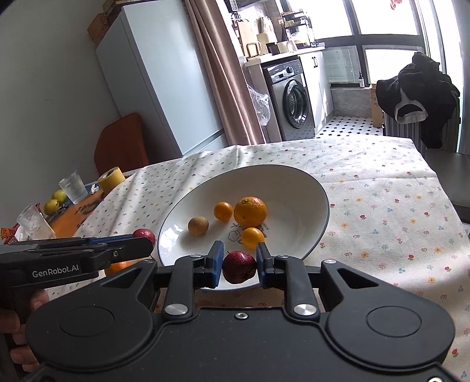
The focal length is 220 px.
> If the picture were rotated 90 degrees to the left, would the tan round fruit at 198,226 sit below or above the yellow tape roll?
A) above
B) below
A) above
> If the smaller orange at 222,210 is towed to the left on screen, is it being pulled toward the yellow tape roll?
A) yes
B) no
A) yes
